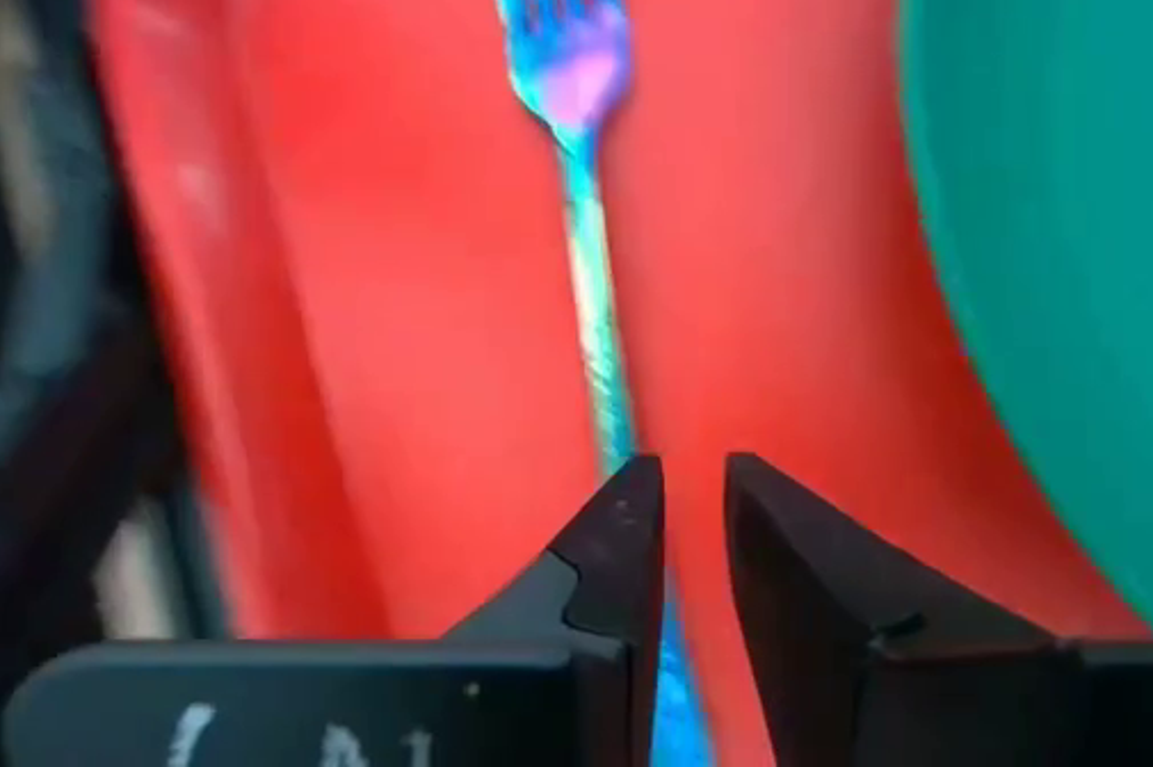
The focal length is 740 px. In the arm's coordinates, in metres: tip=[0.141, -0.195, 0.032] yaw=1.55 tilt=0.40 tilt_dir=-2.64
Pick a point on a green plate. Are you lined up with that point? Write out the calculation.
Green plate: pixel (1122, 69)
Going straight down, the gripper lands at: (711, 458)
Gap right in the picture ≈ 0.075 m
Gap up in the picture ≈ 0.072 m
Picture right, in the arm's axes = (cos(yaw), sin(yaw)) = (cos(1.55), sin(1.55)) = (0.021, 1.000)
Picture up, in the arm's axes = (-sin(yaw), cos(yaw)) = (-1.000, 0.021)
Move = gap right × picture right + gap up × picture up = 0.075 × (0.021, 1.000) + 0.072 × (-1.000, 0.021) = (-0.070, 0.077) m
Target = tip + move = (0.141, -0.195) + (-0.070, 0.077) = (0.071, -0.118) m
Length of the move = √((-0.070)² + 0.077²) = 0.104 m
Lined up (within 0.02 m)? 0.104 ≥ 0.02, so no
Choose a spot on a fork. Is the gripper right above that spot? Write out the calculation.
Fork: pixel (562, 14)
Going straight down, the gripper lands at: (711, 458)
Gap right in the picture ≈ -0.031 m
Gap up in the picture ≈ 0.091 m
Picture right, in the arm's axes = (cos(yaw), sin(yaw)) = (cos(1.55), sin(1.55)) = (0.021, 1.000)
Picture up, in the arm's axes = (-sin(yaw), cos(yaw)) = (-1.000, 0.021)
Move = gap right × picture right + gap up × picture up = -0.031 × (0.021, 1.000) + 0.091 × (-1.000, 0.021) = (-0.092, -0.029) m
Target = tip + move = (0.141, -0.195) + (-0.092, -0.029) = (0.049, -0.224) m
Length of the move = √((-0.092)² + (-0.029)²) = 0.096 m
Lined up (within 0.02 m)? 0.096 ≥ 0.02, so no
